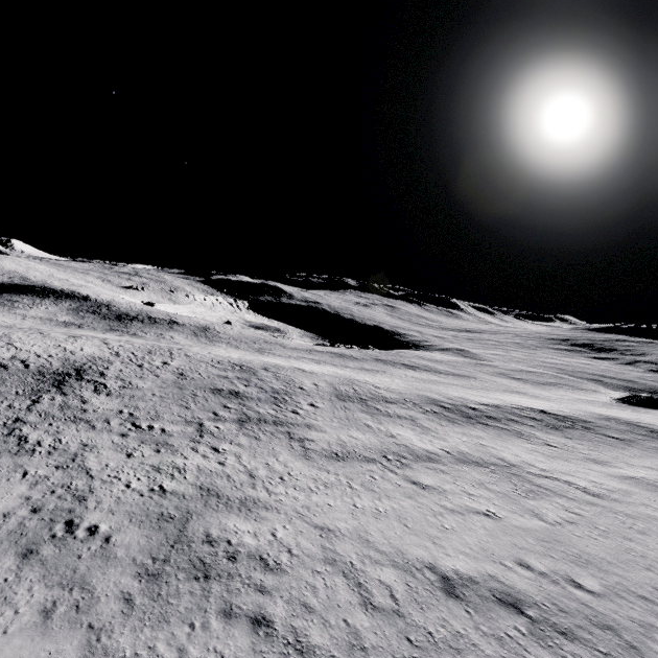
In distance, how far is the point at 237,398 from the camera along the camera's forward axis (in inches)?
1293

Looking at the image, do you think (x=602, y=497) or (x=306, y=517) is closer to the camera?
(x=306, y=517)

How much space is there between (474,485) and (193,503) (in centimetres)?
1610

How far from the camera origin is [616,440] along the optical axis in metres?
34.2

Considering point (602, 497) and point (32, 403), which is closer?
point (602, 497)

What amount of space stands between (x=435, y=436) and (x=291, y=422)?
12768 mm

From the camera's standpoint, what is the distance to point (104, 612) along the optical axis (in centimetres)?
967

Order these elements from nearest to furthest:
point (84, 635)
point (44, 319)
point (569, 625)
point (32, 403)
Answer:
point (84, 635), point (569, 625), point (32, 403), point (44, 319)

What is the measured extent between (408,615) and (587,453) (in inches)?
1105

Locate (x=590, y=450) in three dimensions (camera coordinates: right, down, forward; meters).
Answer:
(23.81, 11.19, 30.42)

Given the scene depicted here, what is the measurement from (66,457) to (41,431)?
450 centimetres

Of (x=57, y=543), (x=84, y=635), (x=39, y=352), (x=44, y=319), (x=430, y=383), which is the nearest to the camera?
(x=84, y=635)

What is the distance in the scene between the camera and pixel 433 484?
20.1m

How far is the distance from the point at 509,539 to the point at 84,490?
19.9m

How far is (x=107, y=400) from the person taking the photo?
27834 millimetres

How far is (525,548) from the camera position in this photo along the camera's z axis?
14.2 m

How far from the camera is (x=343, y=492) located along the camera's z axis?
59.2ft

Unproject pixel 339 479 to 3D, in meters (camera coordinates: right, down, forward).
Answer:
(0.63, 8.88, 19.49)

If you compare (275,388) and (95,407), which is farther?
(275,388)

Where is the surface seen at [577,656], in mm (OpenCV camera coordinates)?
(6903, 9152, 9300)

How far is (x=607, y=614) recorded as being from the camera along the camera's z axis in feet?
35.7

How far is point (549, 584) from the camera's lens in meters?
12.1

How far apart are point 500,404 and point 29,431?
4725 cm
